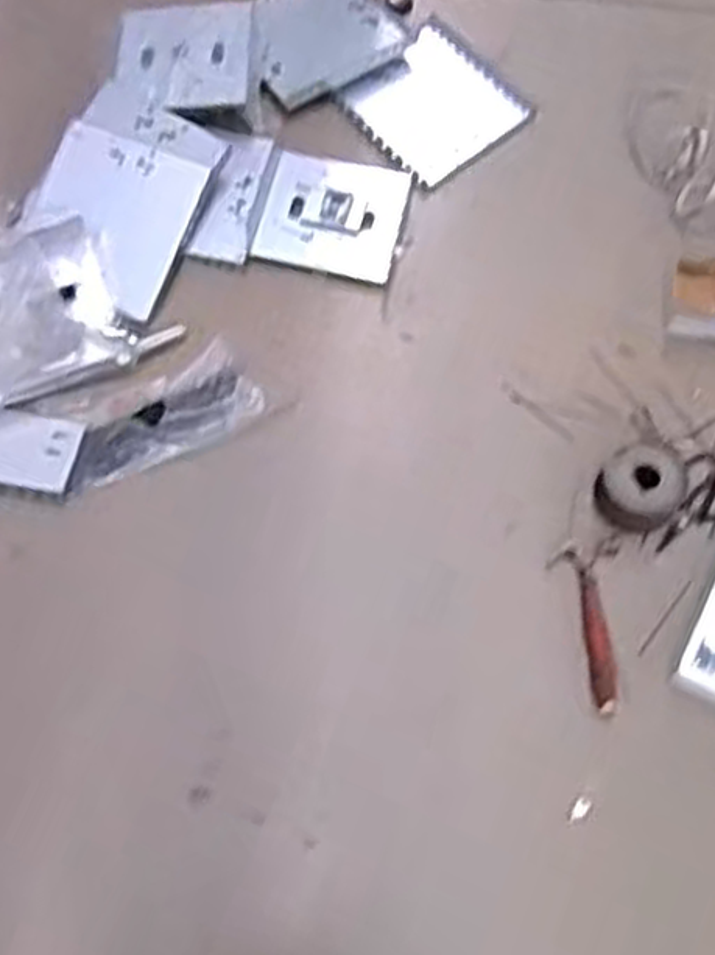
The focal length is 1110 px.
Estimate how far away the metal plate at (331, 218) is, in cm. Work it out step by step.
Edge pixels: (264, 201), (402, 232)
Actual size ≈ 22.3 cm
Size in pixels = √((402 - 264)² + (232 - 201)²) = 141 px
Distance = focal length × actual size / size in pixels = 1110 × 22.3 / 141 = 175.6 cm
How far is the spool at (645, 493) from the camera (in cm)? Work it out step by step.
Edge pixels: (592, 488), (688, 488)
Actual size ≈ 13.4 cm
Size in pixels = 688 - 592 = 96 px
Distance = focal length × actual size / size in pixels = 1110 × 13.4 / 96 = 154.9 cm
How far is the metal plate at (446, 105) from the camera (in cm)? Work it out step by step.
Edge pixels: (380, 151), (485, 64)
Actual size ≈ 22.6 cm
Size in pixels = √((485 - 380)² + (151 - 64)²) = 136 px
Distance = focal length × actual size / size in pixels = 1110 × 22.6 / 136 = 184.5 cm
